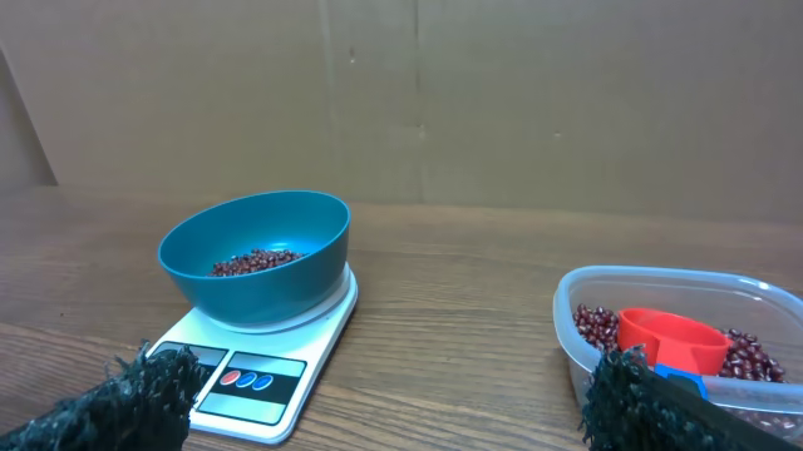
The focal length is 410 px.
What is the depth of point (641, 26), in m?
0.484
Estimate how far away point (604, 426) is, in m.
0.091
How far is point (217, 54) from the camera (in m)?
0.646
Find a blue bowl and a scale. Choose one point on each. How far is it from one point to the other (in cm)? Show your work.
Blue bowl: pixel (296, 221), depth ~ 44.5 cm
Scale: pixel (264, 361), depth ~ 32.7 cm
Gap in the image plane ~ 11.4 cm
Depth gap = 44.5 - 32.7 = 11.8 cm
Total distance = sqrt(gap in the image plane**2 + depth gap**2) = sqrt(11.4**2 + 11.8**2) = 16.4 cm
